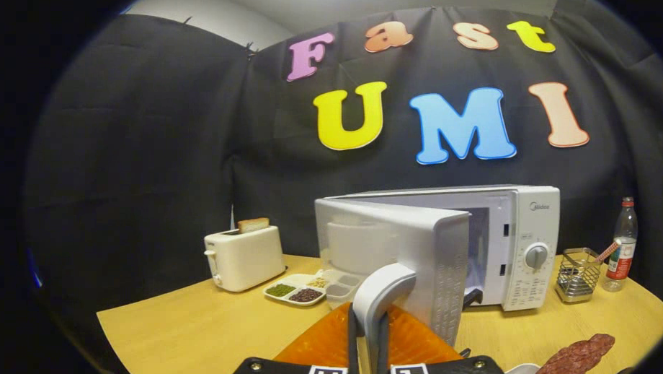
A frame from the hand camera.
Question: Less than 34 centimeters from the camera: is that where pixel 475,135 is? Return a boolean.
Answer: False

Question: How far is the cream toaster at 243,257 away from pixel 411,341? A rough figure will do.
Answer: 53 centimeters.

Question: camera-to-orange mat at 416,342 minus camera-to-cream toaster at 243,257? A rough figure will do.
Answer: -45 centimeters.

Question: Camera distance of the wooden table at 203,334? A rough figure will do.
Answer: 29 centimeters.

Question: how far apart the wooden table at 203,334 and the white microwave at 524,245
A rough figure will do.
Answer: 55 centimeters.

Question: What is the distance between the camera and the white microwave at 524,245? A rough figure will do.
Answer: 24 centimeters.

